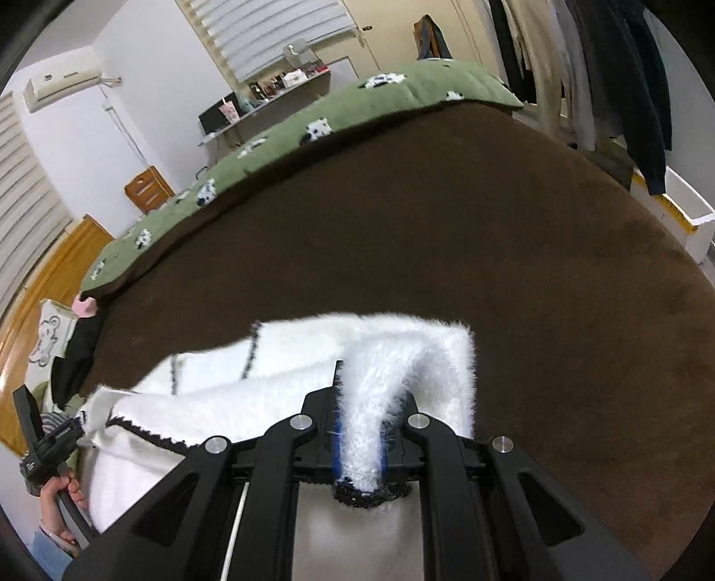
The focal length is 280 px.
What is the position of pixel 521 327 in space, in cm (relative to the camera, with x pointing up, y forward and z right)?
(-2.0, 16.5, 11.4)

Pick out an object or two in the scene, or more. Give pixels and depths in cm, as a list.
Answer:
- brown blanket (492, 215): 24.9 cm

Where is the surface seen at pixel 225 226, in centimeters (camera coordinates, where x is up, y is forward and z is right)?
(18.1, 61.8, -32.8)

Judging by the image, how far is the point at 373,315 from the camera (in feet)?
0.776

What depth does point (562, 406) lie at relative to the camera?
11.8 cm

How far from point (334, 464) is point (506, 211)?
274mm

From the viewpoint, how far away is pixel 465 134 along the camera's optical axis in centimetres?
39.5

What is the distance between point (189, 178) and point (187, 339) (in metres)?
2.252

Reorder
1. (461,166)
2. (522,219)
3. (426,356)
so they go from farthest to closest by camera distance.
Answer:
1. (461,166)
2. (522,219)
3. (426,356)

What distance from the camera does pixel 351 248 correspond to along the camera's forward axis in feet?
1.054

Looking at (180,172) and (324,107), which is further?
(180,172)

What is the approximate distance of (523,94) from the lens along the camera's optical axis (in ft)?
2.422

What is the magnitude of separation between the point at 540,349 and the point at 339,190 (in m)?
0.399

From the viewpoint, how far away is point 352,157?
53.1 centimetres

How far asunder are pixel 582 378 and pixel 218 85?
2429 mm

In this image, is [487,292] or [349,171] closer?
[487,292]

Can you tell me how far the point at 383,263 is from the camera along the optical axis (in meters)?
0.277

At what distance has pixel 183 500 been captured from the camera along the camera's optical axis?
0.154 ft
